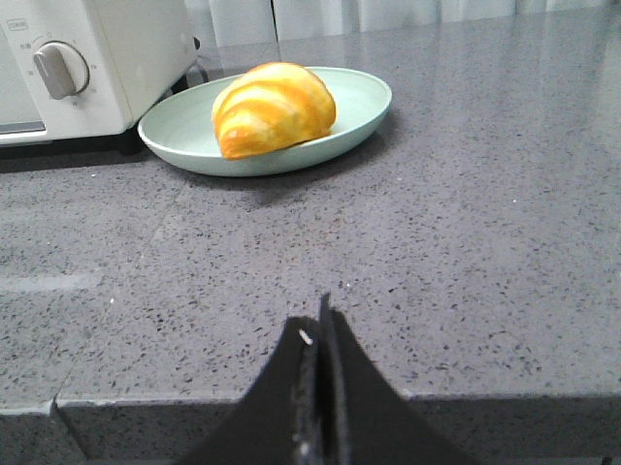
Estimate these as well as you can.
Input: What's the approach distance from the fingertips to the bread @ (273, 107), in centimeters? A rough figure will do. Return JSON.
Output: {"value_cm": 19}
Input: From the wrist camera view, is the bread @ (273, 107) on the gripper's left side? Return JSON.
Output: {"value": true}
